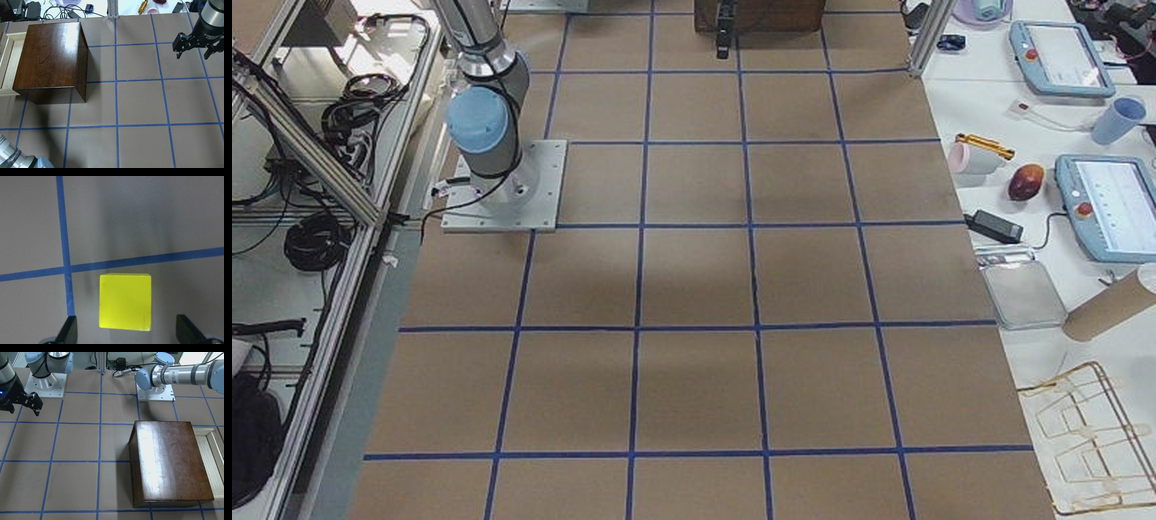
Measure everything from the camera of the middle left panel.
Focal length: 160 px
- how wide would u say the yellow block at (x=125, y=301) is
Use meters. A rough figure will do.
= 0.05
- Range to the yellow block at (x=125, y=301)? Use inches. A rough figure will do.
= 7
